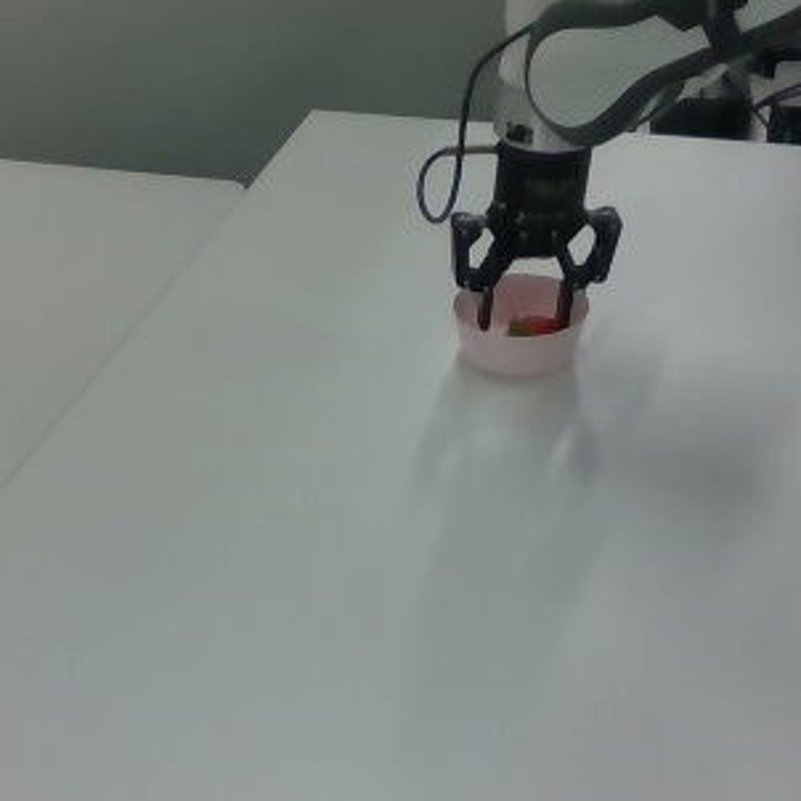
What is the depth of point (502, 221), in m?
1.338
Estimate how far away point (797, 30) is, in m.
1.024
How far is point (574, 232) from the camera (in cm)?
134.7
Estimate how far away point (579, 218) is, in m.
1.340
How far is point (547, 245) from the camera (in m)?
1.353
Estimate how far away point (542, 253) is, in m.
1.358
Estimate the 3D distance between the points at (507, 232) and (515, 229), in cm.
0.7
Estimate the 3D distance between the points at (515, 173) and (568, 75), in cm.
18.7
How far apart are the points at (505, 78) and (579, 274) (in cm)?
19.0
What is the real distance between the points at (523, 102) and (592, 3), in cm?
14.6
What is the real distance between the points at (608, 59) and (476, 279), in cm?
30.2
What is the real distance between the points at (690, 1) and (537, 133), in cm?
22.1
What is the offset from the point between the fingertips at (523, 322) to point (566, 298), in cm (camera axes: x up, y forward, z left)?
1.7, -2.5, -3.2
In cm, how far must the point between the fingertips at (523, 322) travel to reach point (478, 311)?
4.6
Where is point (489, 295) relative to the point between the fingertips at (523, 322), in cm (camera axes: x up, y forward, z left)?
1.8, -3.1, 3.5
